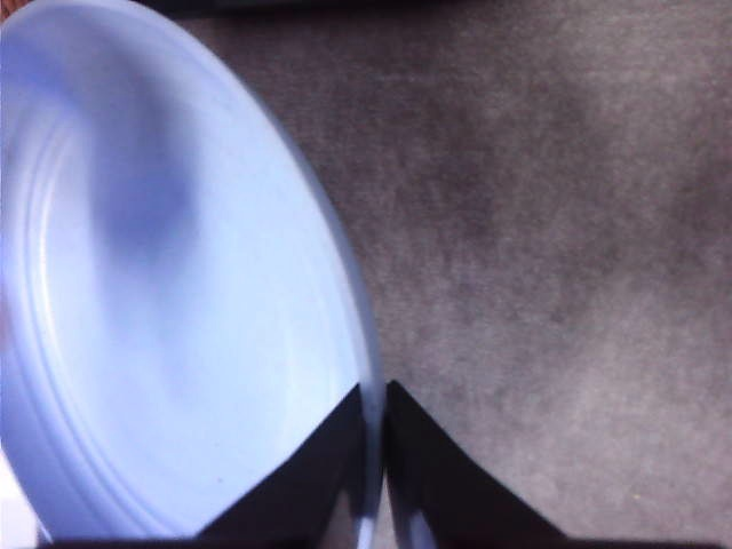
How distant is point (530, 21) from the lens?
0.163 metres

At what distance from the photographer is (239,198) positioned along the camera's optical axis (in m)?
0.141

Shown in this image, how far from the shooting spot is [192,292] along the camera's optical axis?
16.3cm

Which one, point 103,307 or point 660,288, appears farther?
point 103,307

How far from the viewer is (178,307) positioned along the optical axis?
0.551 ft

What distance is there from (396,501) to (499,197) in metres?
0.110

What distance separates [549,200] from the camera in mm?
165

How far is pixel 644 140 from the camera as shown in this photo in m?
0.149

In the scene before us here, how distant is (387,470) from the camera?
105mm

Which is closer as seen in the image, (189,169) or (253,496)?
(253,496)

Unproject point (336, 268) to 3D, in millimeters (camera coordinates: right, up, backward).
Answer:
(-8, 1, -102)

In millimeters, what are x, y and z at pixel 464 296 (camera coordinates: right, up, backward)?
(32, -8, -184)

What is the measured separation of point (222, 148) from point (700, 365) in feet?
0.477

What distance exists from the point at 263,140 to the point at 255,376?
70 millimetres

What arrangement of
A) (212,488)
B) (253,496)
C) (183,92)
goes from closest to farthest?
(253,496) < (183,92) < (212,488)

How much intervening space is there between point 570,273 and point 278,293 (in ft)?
0.298

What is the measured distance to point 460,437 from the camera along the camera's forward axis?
19.0 centimetres

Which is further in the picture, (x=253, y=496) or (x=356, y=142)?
(x=356, y=142)

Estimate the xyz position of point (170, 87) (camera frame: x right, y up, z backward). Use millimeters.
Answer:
(-55, 50, -140)

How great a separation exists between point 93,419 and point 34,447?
26 mm

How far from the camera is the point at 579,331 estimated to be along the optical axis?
0.164m

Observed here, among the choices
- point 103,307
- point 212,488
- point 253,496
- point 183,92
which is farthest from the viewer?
point 103,307

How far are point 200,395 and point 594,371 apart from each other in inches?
4.93
